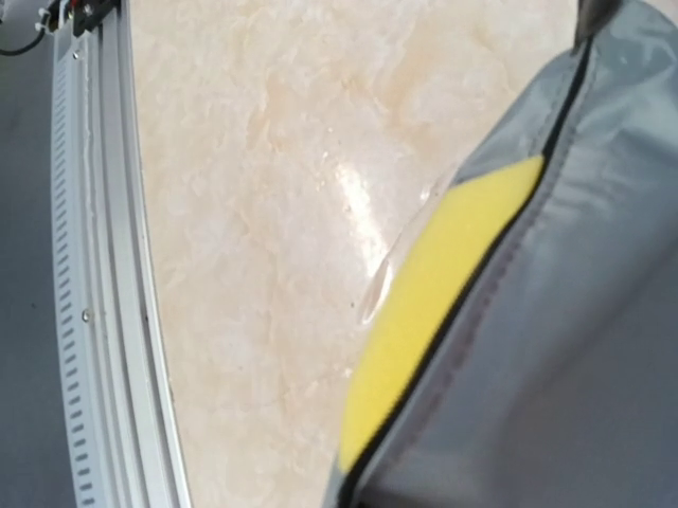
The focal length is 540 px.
Quick one: depth of the surface at (x=354, y=357)?
Approximately 25.5 cm.
Quick one: depth of the surface at (x=14, y=36)?
Approximately 62.0 cm.
Quick one: depth of the surface at (x=343, y=333)?
Approximately 26.1 cm.
Quick one: depth of the surface at (x=53, y=369)?
Approximately 40.6 cm.
